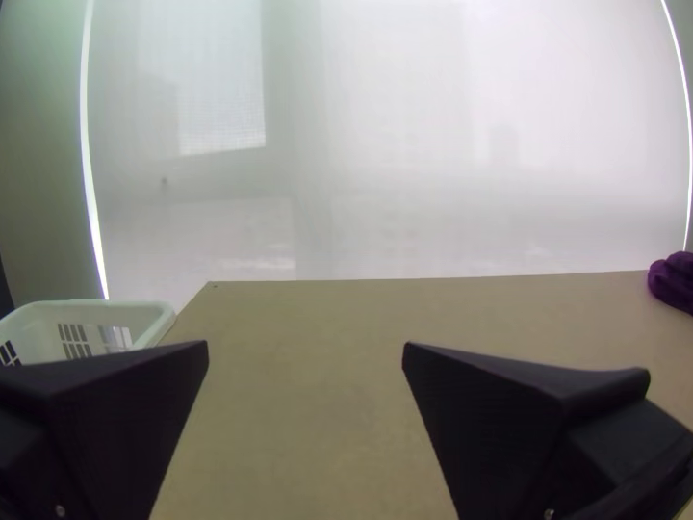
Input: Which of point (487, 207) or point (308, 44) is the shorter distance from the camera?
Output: Point (308, 44)
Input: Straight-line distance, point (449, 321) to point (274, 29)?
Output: 60.6 cm
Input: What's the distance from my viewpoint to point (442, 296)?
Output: 44.2 cm
